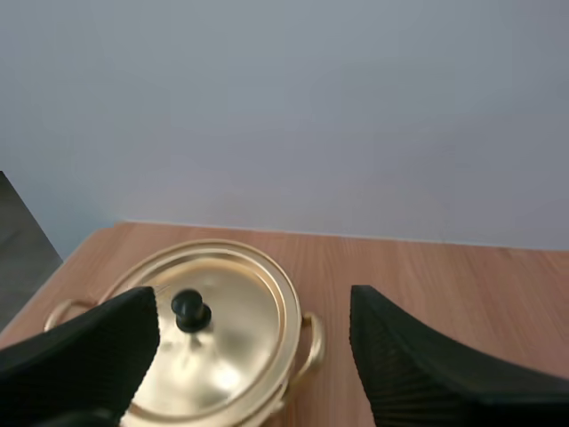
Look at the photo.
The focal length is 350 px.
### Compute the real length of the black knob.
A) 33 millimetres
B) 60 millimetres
A) 33 millimetres

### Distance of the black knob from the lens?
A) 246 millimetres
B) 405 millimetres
A) 246 millimetres

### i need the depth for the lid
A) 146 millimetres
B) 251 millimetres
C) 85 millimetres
B) 251 millimetres

